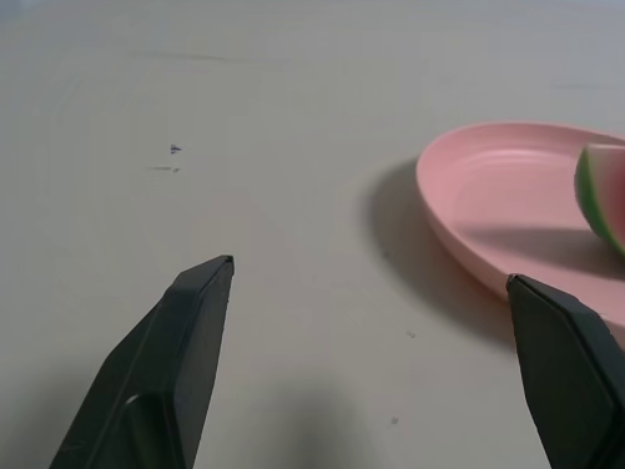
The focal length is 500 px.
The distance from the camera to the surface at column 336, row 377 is 158 millimetres.
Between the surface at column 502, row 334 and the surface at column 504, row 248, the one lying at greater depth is the surface at column 504, row 248.
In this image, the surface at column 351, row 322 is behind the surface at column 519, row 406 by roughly 27 millimetres.
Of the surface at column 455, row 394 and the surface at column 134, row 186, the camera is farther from the surface at column 134, row 186.
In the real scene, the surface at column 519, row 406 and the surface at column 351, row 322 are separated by 63 millimetres, point to point.
